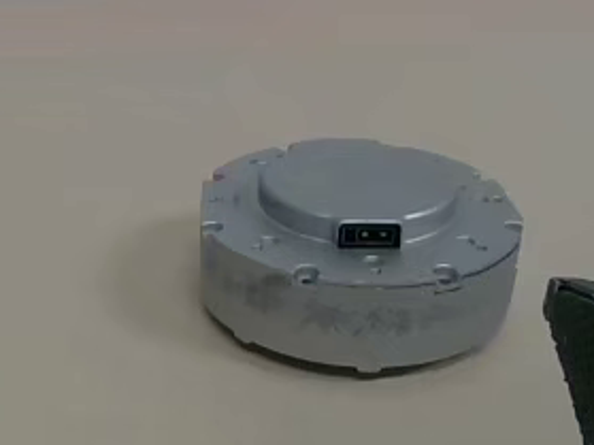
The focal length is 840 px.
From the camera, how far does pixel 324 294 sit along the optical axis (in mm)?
201

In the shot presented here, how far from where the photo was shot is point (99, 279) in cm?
24.2

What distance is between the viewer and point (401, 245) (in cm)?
21.0

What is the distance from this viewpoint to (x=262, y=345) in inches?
8.49

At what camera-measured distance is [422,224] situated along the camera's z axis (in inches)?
8.33

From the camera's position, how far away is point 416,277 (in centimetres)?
20.0

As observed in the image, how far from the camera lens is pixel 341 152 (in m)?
0.24

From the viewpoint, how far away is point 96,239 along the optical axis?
26.3 cm
